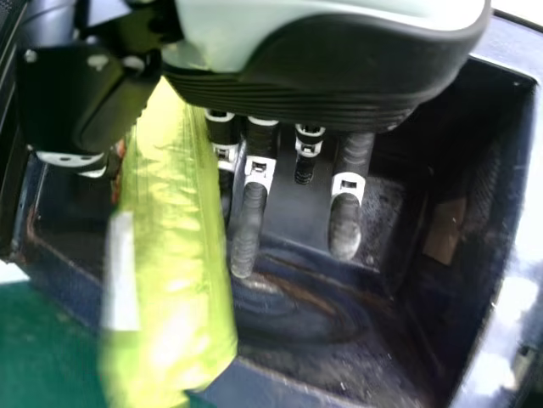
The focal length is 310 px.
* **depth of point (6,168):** 17 centimetres
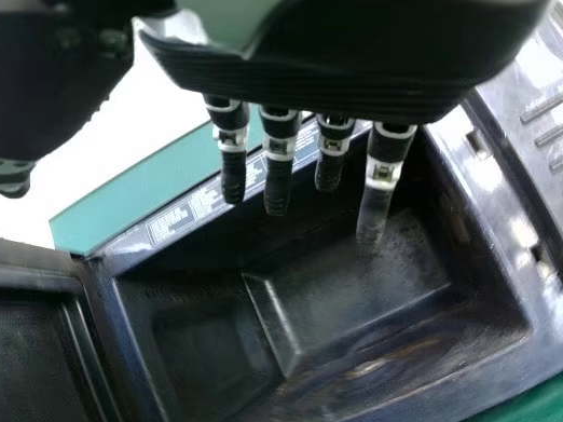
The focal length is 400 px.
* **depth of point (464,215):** 31 centimetres
